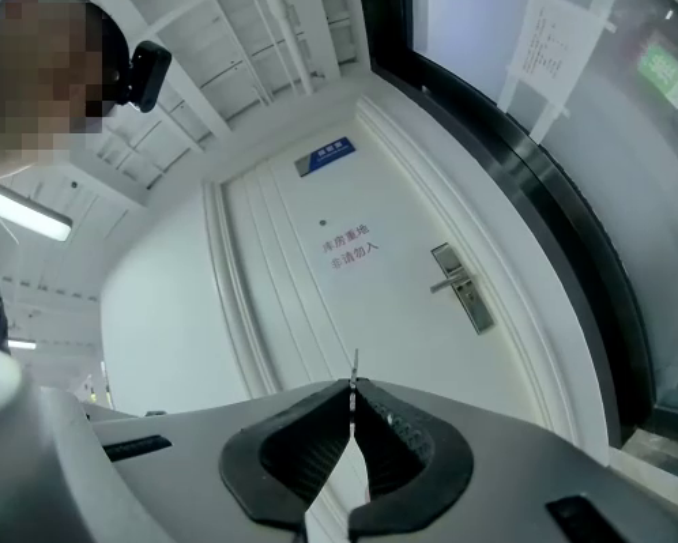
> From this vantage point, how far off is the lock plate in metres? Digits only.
0.609
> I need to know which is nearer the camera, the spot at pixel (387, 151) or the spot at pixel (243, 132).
spot at pixel (387, 151)
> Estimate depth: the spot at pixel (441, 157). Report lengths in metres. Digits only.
0.730
